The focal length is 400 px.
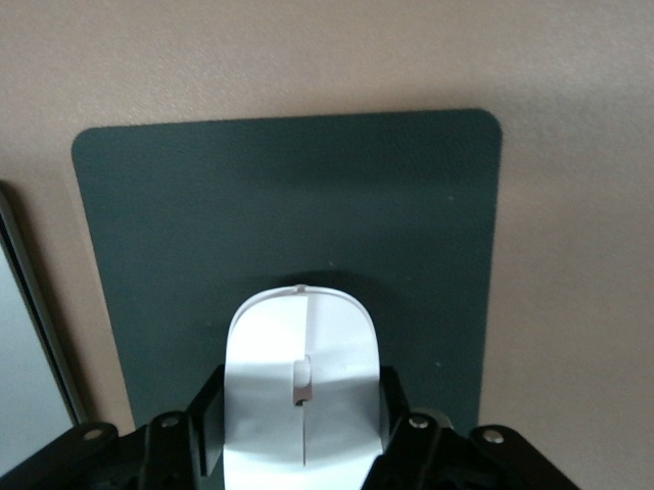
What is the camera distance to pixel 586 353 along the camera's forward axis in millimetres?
175

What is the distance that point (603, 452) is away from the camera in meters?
0.19

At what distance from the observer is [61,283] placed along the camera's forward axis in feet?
0.54

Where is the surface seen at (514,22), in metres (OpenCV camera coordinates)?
(0.064, -0.079, 0.137)

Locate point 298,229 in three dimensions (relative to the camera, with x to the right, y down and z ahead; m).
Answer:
(-0.012, -0.008, 0.158)

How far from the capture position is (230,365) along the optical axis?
0.13 m

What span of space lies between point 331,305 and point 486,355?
85 millimetres

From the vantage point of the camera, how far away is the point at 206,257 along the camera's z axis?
0.529ft

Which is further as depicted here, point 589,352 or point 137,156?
point 589,352

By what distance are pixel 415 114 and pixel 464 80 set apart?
21mm

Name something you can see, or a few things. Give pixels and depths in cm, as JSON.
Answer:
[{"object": "white mouse", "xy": [301, 357], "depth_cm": 13.1}]

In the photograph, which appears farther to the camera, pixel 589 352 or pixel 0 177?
pixel 589 352

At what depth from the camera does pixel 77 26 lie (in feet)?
0.45

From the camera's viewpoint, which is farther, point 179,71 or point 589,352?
point 589,352

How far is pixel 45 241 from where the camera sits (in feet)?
0.52

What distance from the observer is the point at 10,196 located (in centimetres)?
15.4

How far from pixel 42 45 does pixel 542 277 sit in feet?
0.69

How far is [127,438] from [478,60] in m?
0.17
